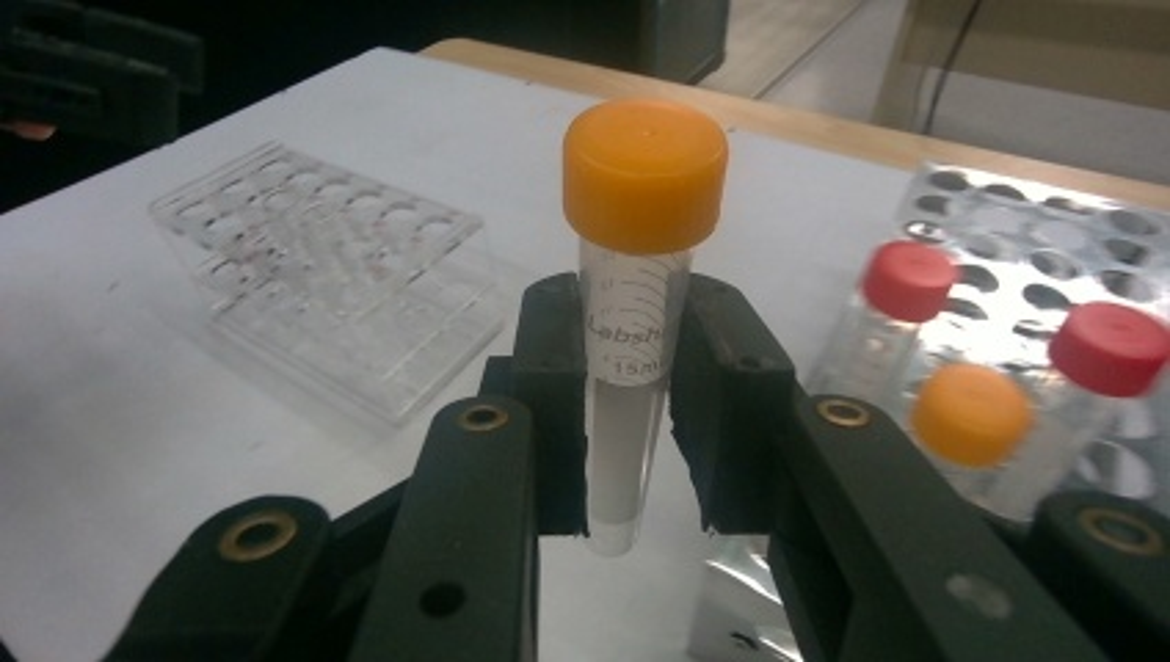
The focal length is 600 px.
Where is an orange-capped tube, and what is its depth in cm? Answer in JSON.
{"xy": [644, 144], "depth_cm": 6.5}
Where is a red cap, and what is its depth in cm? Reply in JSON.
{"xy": [1110, 340], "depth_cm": 12.7}
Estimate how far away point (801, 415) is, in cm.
7.3
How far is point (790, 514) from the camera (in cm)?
7.5
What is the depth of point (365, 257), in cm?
26.5
